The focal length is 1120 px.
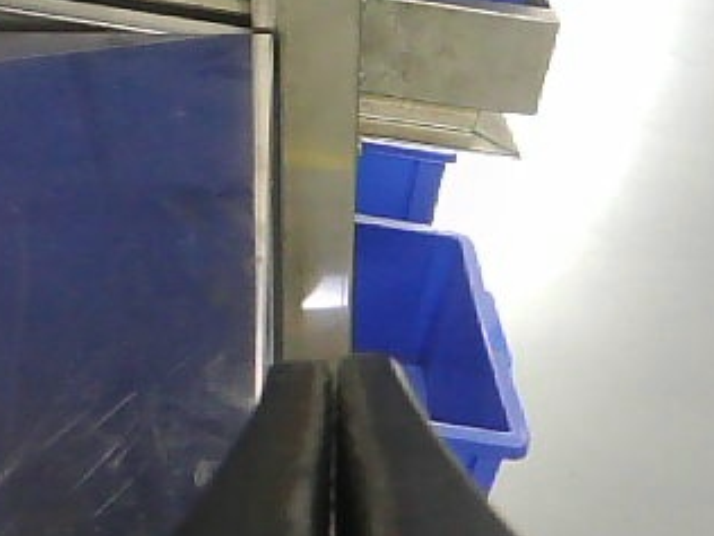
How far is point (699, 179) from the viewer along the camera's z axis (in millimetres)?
2199

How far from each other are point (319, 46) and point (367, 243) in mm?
633

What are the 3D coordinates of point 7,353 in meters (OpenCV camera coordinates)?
(-0.119, 0.029, 0.385)

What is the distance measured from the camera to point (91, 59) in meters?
0.613

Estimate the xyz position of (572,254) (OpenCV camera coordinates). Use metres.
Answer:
(0.373, -0.025, 1.953)

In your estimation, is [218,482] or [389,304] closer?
[218,482]

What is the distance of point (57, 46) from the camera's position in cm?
63.4

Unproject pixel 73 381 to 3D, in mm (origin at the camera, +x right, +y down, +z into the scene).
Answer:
(-94, 37, 374)

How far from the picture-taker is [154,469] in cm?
34.1

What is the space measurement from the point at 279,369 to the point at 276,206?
400mm

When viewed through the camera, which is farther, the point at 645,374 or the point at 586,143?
the point at 586,143

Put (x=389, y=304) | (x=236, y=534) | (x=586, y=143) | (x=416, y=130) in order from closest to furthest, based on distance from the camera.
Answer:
(x=236, y=534) → (x=416, y=130) → (x=389, y=304) → (x=586, y=143)

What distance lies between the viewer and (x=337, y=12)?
0.641 m

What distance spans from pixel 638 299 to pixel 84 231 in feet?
4.922

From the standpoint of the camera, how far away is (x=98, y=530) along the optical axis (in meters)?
0.319

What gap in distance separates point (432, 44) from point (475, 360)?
489mm

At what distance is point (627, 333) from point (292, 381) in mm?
1707

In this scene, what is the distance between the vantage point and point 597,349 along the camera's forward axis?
172.5 centimetres

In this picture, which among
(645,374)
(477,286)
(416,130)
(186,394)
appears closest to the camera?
(186,394)

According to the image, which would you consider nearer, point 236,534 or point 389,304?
point 236,534

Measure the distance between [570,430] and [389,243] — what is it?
0.477 meters

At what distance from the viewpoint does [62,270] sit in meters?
0.430

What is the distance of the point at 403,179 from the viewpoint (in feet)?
4.408
